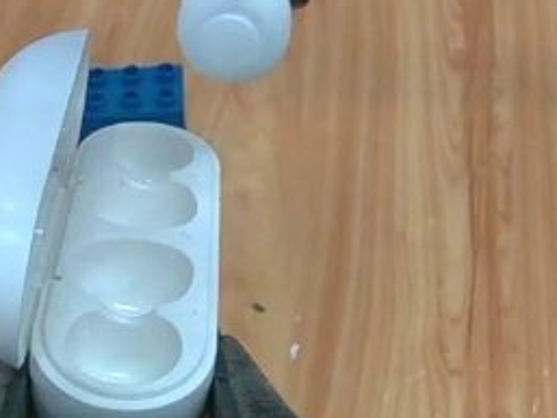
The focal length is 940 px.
Operator: How far is it from the spot at pixel (391, 338) over to the spot at pixel (350, 219)?
A. 30 millimetres
B. 64 millimetres
Robot: B
Operator: is the spot at pixel (471, 146) behind the spot at pixel (391, 338) depth-wise
A. Yes
B. No
Robot: A
Operator: please estimate depth for the spot at pixel (408, 200)
A. 231 millimetres
B. 441 millimetres
C. 121 millimetres
D. 843 millimetres
Robot: B
Operator: What is the depth value of the spot at pixel (373, 299)?
A. 406 millimetres
B. 38 millimetres
C. 185 millimetres
D. 84 millimetres
Robot: A
